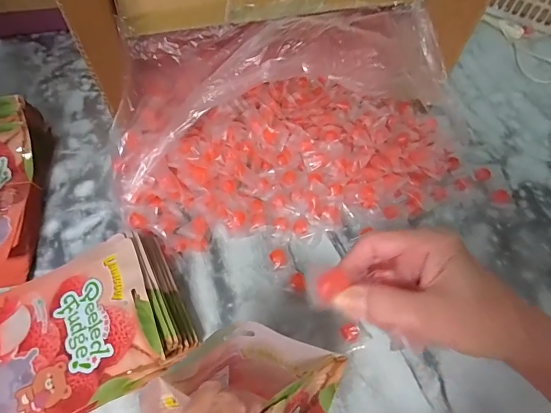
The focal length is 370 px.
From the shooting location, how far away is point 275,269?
1.594 ft

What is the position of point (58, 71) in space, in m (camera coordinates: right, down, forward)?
(-0.409, -0.254, 0.672)

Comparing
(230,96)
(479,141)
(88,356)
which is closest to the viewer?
(88,356)

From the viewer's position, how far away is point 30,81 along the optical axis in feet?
2.147

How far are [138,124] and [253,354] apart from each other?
1.203ft

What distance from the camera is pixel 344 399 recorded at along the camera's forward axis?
414mm

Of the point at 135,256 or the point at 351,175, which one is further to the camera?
the point at 351,175

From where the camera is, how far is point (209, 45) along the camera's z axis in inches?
21.58

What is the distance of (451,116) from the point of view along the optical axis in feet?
1.975

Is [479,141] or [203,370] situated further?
[479,141]

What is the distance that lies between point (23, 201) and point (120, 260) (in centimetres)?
18.5

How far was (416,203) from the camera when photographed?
1.775ft

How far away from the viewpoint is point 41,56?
0.693 metres

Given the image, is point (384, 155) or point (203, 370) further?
point (384, 155)

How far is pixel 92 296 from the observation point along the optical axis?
406 millimetres

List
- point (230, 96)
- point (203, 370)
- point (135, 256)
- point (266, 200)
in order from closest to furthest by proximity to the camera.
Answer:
point (203, 370)
point (135, 256)
point (230, 96)
point (266, 200)

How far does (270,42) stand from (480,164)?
1.277 ft

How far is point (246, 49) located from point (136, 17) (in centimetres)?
15.0

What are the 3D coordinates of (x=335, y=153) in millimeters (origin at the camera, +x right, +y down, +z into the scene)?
(89, -80, 563)

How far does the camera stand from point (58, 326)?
0.398 metres

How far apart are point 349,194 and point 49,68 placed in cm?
60.3

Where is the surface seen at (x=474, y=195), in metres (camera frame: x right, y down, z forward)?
(0.293, -0.017, 0.567)

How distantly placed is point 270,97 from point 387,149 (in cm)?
19.5
